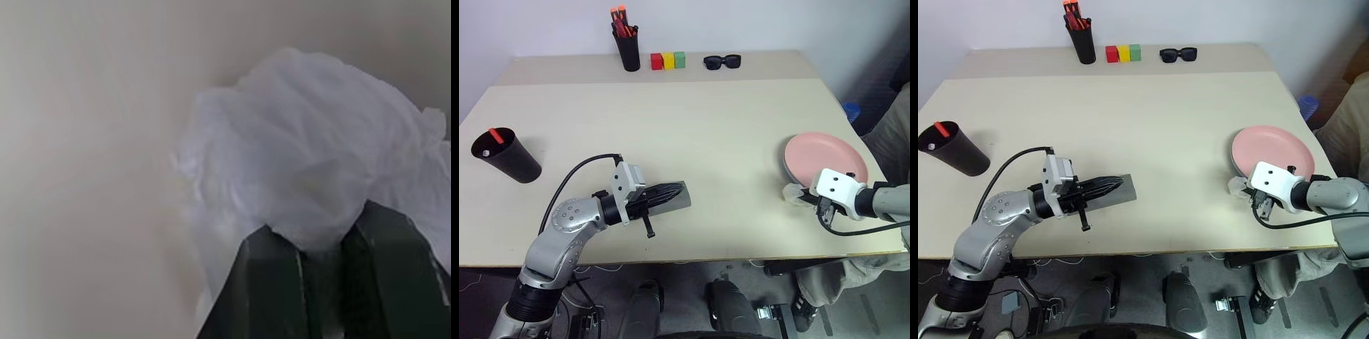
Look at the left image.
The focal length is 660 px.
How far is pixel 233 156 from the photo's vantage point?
9.3 centimetres

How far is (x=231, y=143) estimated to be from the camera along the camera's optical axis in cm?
9.5

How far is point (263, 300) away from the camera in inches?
2.73

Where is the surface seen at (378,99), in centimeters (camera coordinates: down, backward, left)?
(-1.0, -9.8, -2.3)

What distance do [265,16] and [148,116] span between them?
3.4 cm

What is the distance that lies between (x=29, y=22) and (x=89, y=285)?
51mm

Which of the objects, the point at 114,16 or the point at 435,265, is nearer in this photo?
the point at 435,265

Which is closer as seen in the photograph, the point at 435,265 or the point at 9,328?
the point at 435,265

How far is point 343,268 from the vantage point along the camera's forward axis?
0.08 meters

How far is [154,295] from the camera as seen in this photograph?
0.13 m

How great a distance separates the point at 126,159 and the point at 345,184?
0.06 meters

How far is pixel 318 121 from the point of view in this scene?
0.09 meters

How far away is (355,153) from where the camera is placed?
8.9 cm

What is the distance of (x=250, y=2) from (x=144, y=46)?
0.083 ft

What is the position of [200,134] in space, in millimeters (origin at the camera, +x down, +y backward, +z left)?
(-6, -113, 4)

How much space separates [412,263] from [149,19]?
3.25 inches

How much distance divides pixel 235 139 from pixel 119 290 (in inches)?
1.89

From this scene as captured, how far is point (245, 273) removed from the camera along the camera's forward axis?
2.88 inches

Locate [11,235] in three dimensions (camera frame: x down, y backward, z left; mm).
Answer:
(12, -123, 40)

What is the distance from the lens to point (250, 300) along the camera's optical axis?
0.228 ft
